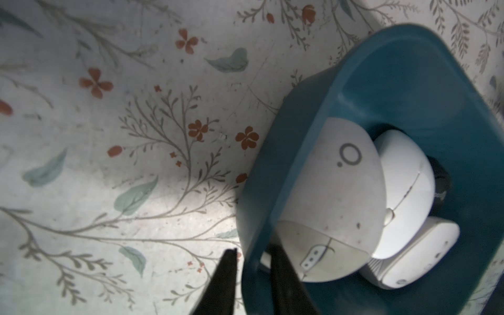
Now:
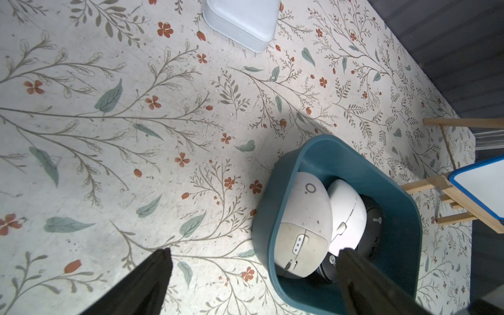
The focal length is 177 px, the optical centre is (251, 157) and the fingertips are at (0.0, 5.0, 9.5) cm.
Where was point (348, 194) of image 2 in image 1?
[407, 158]
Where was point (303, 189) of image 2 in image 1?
[333, 157]
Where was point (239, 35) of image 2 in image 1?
out of view
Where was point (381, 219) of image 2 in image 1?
[445, 194]
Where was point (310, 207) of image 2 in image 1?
[347, 197]
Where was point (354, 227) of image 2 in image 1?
[407, 216]
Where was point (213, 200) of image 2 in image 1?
[170, 158]
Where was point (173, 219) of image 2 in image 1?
[99, 189]
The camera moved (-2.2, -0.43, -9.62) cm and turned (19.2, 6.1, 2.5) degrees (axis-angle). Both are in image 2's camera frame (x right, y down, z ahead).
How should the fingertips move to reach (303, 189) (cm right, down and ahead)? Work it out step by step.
In image 1: (333, 157)
Lens distortion: small, but non-square pixels can throw off triangulation
Depth ≈ 18.0 cm
Right of the camera ≈ 5.2 cm
Down from the camera ≈ 3.1 cm
Offset = (right, down, depth) − fingertips = (5.2, 3.1, 18.0) − (0.0, 5.0, 9.5) = (5.2, -1.9, 8.5) cm
Between the fingers? no
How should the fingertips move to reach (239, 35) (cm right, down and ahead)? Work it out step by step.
In image 1: out of view, so can't triangulate
Depth ≈ 21.7 cm
Right of the camera ≈ -1.5 cm
Down from the camera ≈ -14.0 cm
Offset = (right, down, depth) − fingertips = (-1.5, -14.0, 21.7) − (0.0, 5.0, 9.5) = (-1.5, -19.0, 12.2) cm
Between the fingers? no
